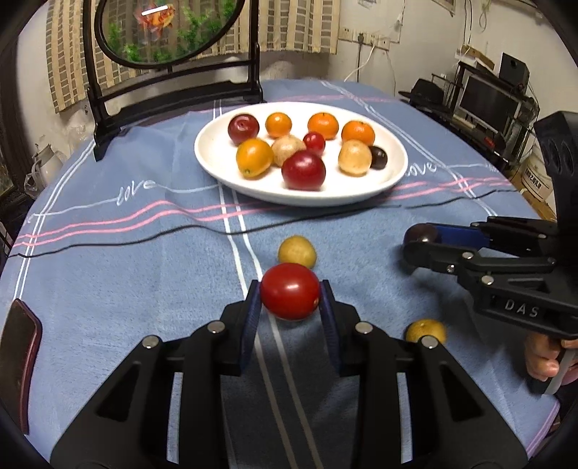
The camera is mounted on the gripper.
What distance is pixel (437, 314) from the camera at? 13.5cm.
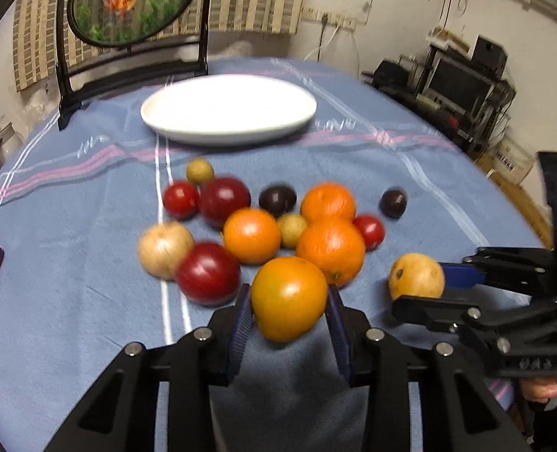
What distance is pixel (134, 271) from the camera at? 14.8cm.
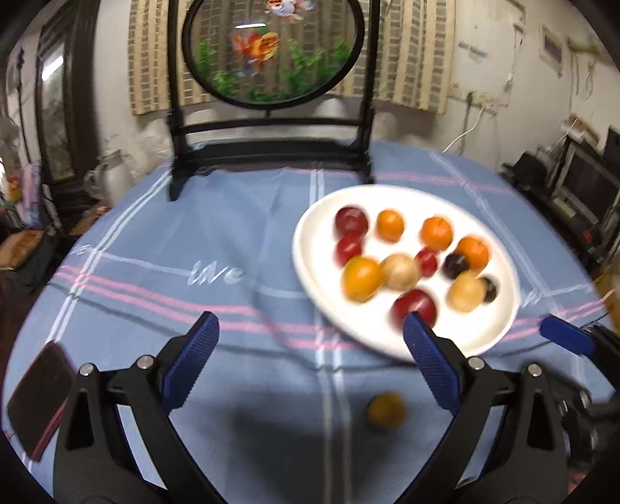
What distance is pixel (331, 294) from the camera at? 20.9cm.
